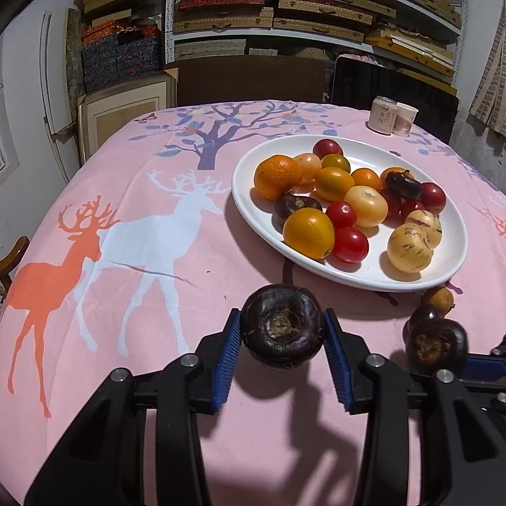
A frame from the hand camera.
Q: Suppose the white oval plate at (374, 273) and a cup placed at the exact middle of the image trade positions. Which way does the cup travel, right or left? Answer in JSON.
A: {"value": "right"}
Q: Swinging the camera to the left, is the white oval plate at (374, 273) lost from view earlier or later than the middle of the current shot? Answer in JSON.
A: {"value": "earlier"}
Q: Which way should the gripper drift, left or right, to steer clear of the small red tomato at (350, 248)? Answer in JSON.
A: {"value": "left"}
